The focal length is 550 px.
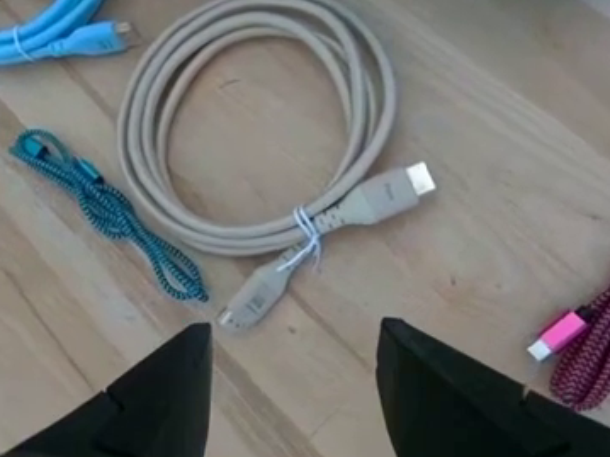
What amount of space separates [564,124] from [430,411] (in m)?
0.219

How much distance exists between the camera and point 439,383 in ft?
0.265

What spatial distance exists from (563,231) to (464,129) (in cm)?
6.4

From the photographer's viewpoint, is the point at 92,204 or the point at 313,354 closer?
the point at 313,354

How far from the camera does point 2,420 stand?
1.001 ft

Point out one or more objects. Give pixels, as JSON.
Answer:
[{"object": "teal braided cable", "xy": [111, 211]}, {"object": "beige coiled cable", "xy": [262, 126]}]

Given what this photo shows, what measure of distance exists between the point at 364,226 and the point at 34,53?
0.721 feet

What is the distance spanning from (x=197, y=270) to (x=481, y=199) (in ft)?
0.473

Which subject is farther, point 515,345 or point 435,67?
point 435,67

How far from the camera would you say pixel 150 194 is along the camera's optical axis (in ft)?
0.961

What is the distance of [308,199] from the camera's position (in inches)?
11.21

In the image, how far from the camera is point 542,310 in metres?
0.257

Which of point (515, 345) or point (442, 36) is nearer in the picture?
point (515, 345)

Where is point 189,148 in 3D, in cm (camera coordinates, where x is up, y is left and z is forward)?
(4.4, 6.4, 30.3)

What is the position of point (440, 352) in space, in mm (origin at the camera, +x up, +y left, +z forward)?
(-20, -22, 93)

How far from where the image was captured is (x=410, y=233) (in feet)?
0.895

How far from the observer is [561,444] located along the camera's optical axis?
0.063m

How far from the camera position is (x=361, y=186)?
260 millimetres
